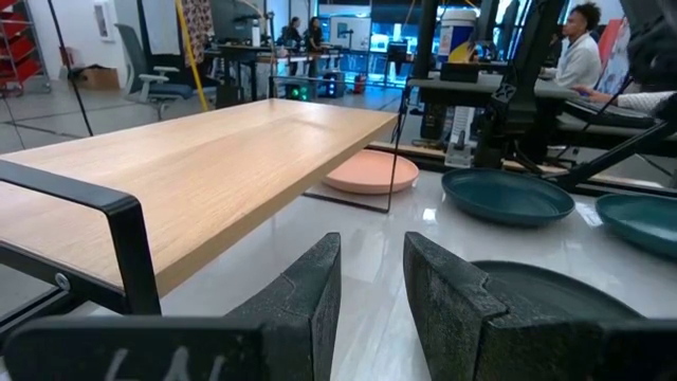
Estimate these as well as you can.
<question>Looking at the image, is the dark plate located at (x=551, y=290) situated on the gripper's left or right?</question>
<answer>right</answer>
<question>How far is it, along the gripper's heading, from the fingertips to the dark plate located at (x=551, y=290)? Answer in mm. No need to be exact.</question>
<answer>188</answer>
